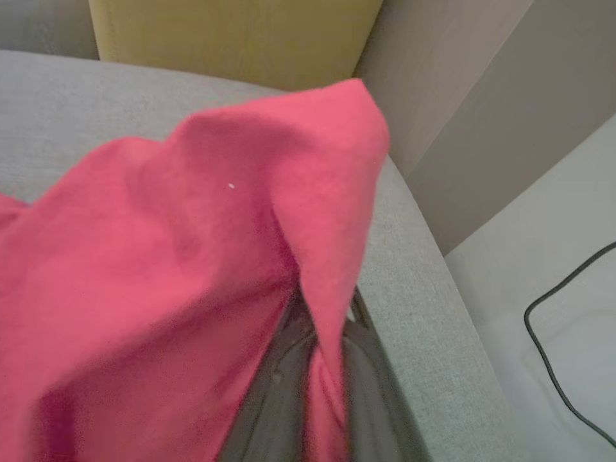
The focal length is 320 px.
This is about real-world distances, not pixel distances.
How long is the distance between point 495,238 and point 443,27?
37.3cm

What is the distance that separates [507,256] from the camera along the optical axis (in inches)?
21.10

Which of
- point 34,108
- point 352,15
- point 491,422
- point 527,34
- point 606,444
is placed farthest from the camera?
point 606,444

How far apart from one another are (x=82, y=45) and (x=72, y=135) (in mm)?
282

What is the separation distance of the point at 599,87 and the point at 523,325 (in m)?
0.376

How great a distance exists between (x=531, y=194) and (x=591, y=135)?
109mm

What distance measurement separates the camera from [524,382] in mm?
506

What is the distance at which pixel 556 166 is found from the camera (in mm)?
452

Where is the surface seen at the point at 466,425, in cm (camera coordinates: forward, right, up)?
(17.2, 9.3, -11.4)

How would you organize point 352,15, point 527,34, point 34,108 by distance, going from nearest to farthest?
point 34,108 → point 527,34 → point 352,15

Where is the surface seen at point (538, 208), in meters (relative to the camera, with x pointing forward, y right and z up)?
(0.487, 0.366, 0.036)

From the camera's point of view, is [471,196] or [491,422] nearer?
[491,422]

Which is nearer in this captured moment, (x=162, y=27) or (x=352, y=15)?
(x=162, y=27)

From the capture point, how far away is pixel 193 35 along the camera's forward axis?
336 millimetres

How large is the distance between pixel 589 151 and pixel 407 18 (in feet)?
1.024

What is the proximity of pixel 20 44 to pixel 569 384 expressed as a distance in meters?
0.847

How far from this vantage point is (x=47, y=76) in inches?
9.57

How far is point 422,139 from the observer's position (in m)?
0.357

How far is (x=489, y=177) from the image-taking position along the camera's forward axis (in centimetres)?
42.3

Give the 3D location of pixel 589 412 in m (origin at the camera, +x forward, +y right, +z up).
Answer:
(0.417, 0.419, -0.269)

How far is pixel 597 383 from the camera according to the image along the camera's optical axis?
16.25 inches

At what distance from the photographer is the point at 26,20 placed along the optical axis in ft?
1.161
